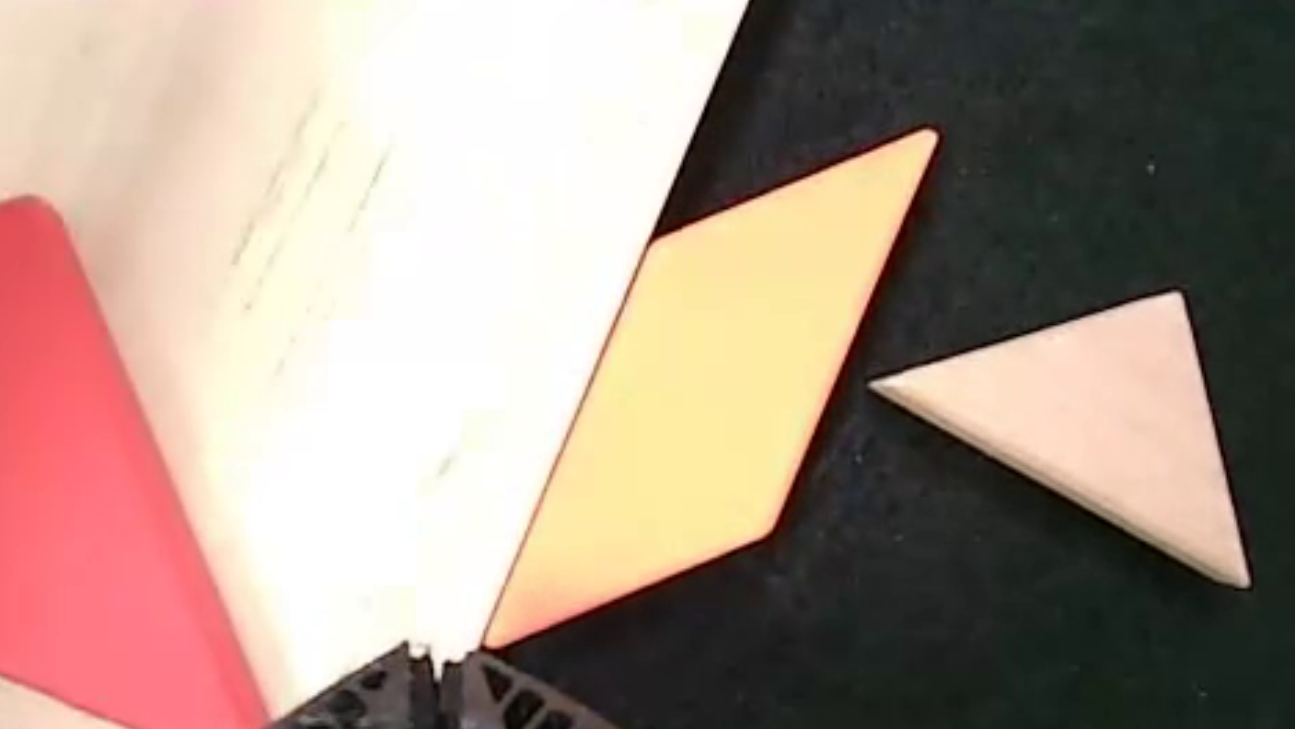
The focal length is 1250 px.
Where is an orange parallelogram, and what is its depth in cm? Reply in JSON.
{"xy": [730, 407], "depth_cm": 14.0}
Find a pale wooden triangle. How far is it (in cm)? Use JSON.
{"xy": [1089, 418], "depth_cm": 14.1}
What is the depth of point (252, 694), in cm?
14.0
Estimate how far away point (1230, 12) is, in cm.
14.6
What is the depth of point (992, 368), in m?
0.140
